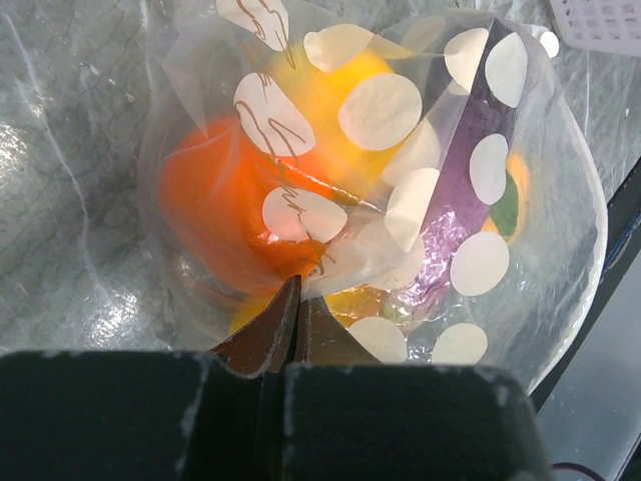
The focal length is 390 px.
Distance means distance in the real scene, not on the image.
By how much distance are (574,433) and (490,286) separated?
0.50m

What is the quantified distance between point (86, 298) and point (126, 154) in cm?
6.8

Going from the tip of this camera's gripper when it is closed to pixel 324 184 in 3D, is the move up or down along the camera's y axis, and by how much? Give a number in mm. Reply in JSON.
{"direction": "up", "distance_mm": 40}

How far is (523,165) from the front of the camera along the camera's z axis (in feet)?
0.57

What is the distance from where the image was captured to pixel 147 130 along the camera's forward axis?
0.18 metres

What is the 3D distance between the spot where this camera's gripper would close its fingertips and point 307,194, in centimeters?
3.6

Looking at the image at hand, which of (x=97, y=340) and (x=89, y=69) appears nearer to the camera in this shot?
(x=89, y=69)

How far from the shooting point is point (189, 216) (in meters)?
0.17

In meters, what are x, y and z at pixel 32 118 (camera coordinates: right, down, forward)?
(-0.114, -0.049, 0.154)

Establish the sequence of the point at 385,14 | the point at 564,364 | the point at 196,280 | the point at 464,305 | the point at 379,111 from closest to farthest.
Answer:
1. the point at 379,111
2. the point at 464,305
3. the point at 196,280
4. the point at 385,14
5. the point at 564,364

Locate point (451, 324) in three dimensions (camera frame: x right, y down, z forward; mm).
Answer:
(58, 36, 173)

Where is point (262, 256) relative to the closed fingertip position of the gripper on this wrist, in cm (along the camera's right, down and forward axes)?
(-1.6, -1.3, 0.6)

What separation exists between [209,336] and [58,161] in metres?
0.11

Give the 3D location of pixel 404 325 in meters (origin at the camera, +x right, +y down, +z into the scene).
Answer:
(0.035, 0.034, 0.162)

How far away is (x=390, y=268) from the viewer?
14.7 centimetres

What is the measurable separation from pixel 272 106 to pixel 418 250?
8.0cm

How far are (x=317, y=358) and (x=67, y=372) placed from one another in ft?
0.17

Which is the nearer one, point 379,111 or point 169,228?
point 379,111

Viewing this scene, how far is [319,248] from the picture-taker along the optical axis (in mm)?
151

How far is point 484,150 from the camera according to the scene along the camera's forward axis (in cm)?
15.6

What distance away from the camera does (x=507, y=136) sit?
0.531 ft

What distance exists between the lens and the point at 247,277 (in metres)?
0.17

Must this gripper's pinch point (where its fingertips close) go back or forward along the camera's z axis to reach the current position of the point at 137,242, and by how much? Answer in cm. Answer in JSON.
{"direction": "forward", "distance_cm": 3.6}

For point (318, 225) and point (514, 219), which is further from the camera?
point (514, 219)

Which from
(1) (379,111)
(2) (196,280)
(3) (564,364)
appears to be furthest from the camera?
(3) (564,364)

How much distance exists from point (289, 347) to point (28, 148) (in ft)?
0.47

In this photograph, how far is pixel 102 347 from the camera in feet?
0.62
